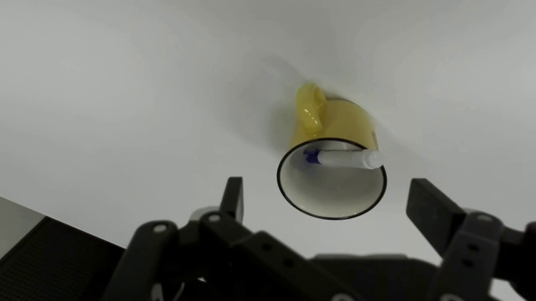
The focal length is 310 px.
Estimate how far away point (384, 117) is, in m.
0.319
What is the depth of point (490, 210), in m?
0.362
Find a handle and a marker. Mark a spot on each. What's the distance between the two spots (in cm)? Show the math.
Handle: at (310, 109), depth ≈ 25.9 cm
Marker: at (343, 159), depth ≈ 26.1 cm
Gap across the image ≈ 5.1 cm
Depth gap = 26.1 - 25.9 = 0.2 cm
Total distance = sqrt(gap across the image^2 + depth gap^2) = sqrt(5.1^2 + 0.2^2) = 5.1 cm
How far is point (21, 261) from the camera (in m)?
0.724
